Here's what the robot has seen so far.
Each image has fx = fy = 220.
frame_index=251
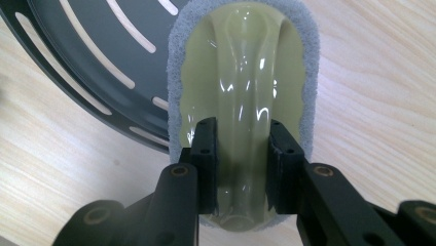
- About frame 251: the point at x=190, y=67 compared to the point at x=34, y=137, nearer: The point at x=190, y=67
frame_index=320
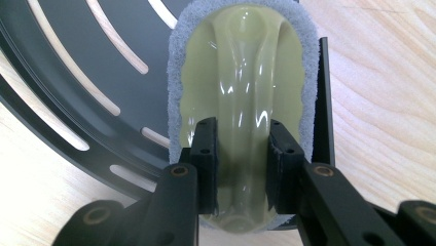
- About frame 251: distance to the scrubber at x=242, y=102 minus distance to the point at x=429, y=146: -140 millimeters
